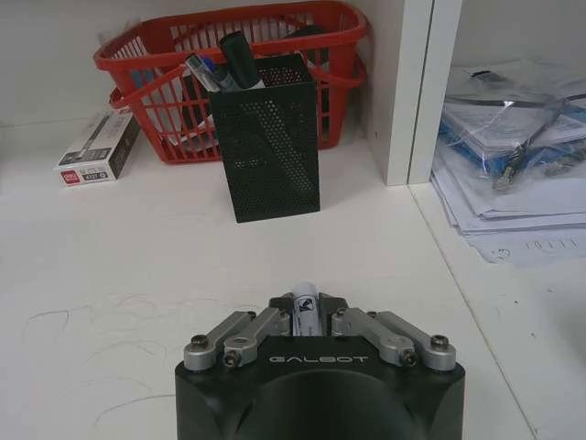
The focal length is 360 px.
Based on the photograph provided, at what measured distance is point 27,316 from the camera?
24.7cm

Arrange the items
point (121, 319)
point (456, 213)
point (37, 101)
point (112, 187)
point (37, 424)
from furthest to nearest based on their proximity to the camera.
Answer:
point (37, 101)
point (112, 187)
point (456, 213)
point (121, 319)
point (37, 424)

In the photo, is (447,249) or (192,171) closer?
(447,249)

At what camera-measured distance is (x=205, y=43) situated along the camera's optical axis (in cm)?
44.5

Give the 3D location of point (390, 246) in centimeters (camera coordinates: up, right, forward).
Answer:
(-1.7, 7.5, 26.5)

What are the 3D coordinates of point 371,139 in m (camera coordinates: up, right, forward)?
(0.085, 0.084, 0.362)

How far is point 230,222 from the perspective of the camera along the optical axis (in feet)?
0.994

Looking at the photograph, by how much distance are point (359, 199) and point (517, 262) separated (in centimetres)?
12.7

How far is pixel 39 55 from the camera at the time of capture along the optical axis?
0.457 m

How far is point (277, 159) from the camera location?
0.872 ft

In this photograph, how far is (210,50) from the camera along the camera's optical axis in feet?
0.948

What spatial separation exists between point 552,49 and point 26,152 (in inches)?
27.48

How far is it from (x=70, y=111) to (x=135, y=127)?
0.137 metres

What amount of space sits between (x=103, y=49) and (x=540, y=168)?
39.5cm

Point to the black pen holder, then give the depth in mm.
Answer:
(267, 138), 254 mm

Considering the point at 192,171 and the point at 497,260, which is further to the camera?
the point at 192,171

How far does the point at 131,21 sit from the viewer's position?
1.428 ft

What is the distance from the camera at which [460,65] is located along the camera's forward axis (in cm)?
48.1
